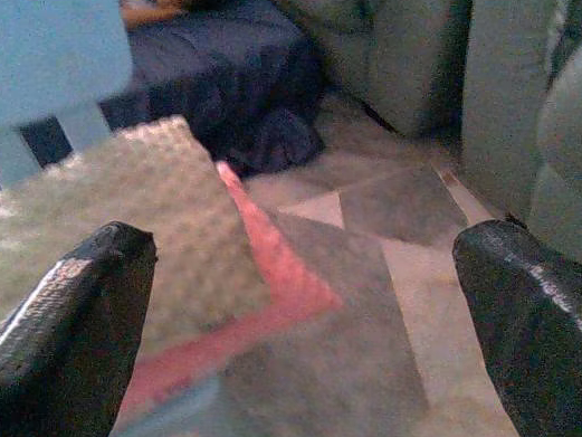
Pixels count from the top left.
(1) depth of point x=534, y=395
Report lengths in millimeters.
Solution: 75 mm from the camera.
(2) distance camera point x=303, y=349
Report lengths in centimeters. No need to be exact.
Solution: The camera is 77 cm from point x=303, y=349.
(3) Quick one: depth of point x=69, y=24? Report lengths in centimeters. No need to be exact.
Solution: Roughly 43 cm from the viewpoint.
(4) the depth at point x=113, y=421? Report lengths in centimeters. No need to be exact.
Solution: Maybe 8 cm.
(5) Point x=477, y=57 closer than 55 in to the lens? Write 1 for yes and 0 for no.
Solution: 1
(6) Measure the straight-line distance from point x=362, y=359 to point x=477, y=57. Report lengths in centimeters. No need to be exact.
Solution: About 52 cm.
